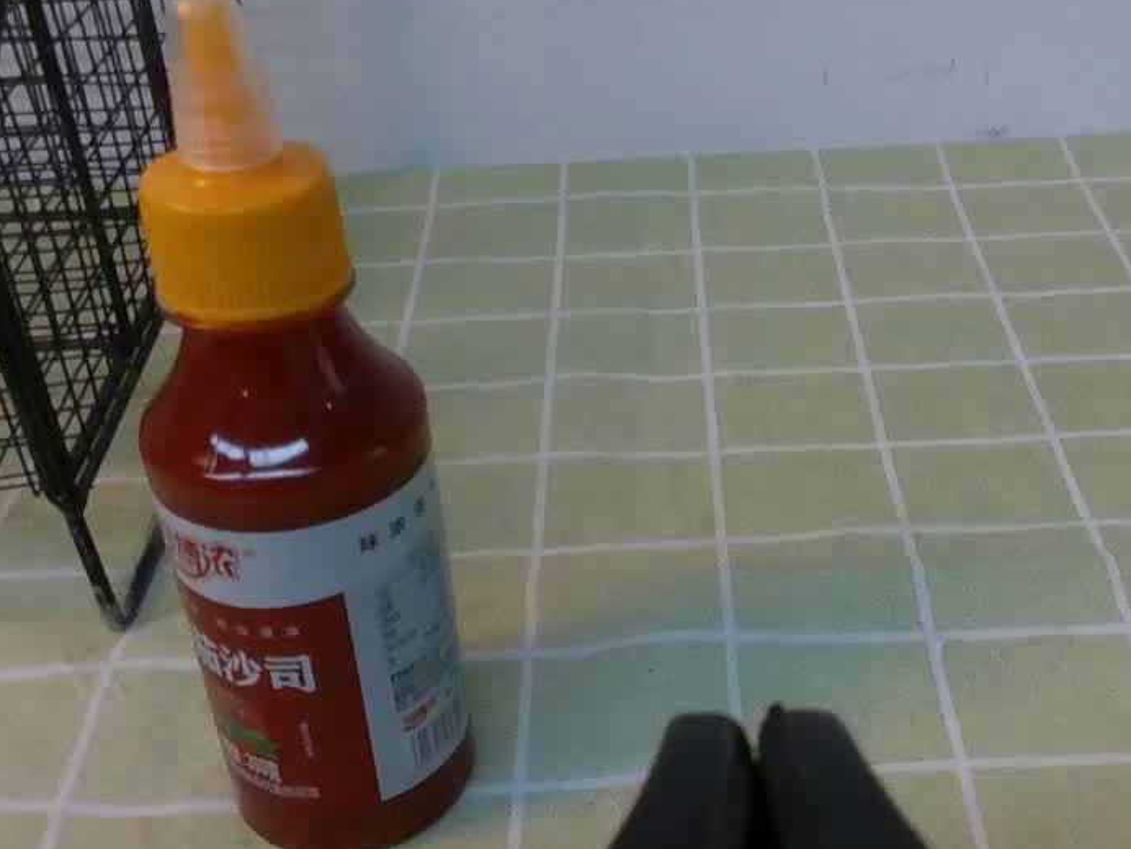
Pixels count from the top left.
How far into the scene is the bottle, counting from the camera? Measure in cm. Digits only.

25.7

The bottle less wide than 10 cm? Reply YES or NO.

YES

